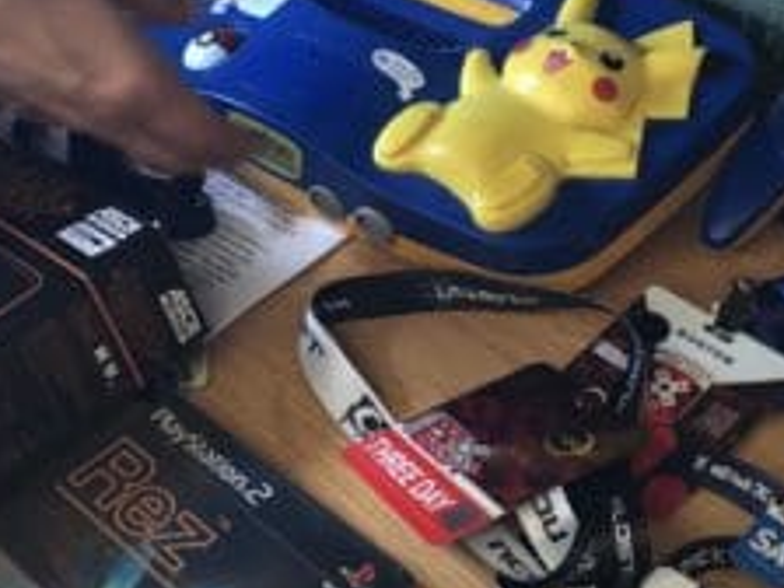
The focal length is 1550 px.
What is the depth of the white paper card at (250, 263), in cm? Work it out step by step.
Edge pixels: (205, 324), (342, 227)
Real span ~ 8.4 cm
Span in pixels = sqrt((342 - 205)**2 + (324 - 227)**2) = 168 px
Distance from the camera = focal length * real span / span in pixels = 1550 * 8.4 / 168 = 77.5 cm
